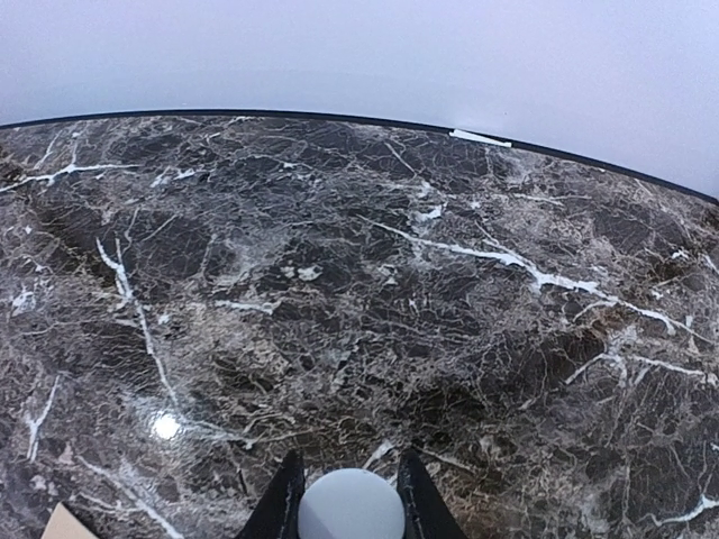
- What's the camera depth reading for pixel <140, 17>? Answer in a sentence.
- Pixel <140, 17> sits about 297 mm away.
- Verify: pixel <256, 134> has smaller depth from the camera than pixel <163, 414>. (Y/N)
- N
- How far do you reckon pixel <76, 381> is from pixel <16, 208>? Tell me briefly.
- roughly 244 mm
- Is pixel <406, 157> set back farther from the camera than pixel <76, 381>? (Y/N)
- Y
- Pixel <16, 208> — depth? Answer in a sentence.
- It's 311 mm away.
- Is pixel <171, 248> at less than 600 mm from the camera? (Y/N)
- Y
